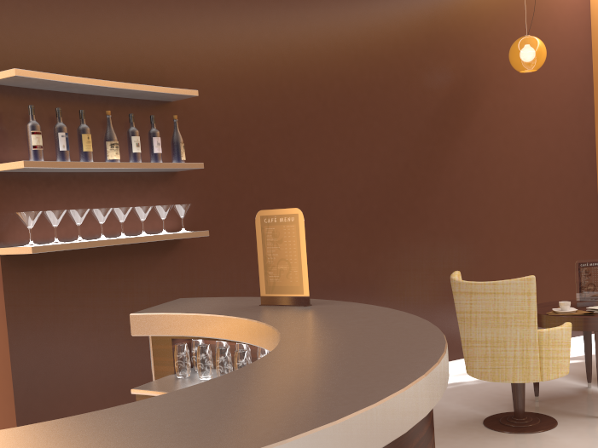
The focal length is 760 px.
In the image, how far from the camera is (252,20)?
17.7 feet

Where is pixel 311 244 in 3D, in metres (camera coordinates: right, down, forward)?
(0.10, 0.15, 5.69)

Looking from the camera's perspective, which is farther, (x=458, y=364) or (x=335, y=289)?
(x=458, y=364)

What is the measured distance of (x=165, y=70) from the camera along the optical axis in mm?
4868

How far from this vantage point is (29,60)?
4123 mm

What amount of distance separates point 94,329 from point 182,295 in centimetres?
69

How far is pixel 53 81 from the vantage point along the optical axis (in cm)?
396

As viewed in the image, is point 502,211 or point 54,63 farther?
point 502,211

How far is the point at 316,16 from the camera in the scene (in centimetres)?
577

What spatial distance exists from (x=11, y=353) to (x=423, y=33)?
4.17 meters

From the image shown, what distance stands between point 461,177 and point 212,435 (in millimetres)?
5440

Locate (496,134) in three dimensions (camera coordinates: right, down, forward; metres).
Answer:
(1.76, -0.79, 6.73)

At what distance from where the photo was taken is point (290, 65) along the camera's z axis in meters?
5.61

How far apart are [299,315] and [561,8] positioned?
17.6 ft

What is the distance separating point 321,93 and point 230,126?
895mm

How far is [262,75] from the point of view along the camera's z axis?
5440 mm

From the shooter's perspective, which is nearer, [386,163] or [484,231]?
[386,163]

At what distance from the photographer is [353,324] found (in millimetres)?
2601

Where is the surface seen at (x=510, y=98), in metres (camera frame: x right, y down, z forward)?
(1.90, -1.13, 6.81)

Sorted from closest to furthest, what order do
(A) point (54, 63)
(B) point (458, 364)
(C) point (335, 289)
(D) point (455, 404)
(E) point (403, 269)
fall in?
1. (A) point (54, 63)
2. (D) point (455, 404)
3. (C) point (335, 289)
4. (E) point (403, 269)
5. (B) point (458, 364)

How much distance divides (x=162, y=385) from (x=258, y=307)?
0.51 meters

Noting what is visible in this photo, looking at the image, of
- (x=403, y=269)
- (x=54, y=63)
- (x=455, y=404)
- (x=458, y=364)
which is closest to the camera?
(x=54, y=63)

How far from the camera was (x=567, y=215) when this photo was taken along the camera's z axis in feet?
23.3
